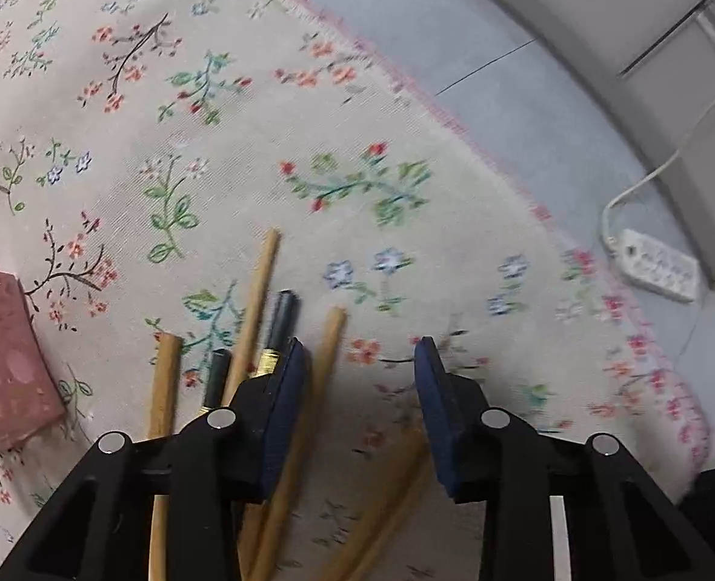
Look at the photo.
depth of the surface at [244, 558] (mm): 117
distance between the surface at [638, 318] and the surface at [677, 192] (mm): 497
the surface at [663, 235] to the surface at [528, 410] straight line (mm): 558
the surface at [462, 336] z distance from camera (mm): 136
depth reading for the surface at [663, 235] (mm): 459
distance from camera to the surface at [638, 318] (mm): 150
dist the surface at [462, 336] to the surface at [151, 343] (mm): 117
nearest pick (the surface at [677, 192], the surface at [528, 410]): surface at [528, 410]
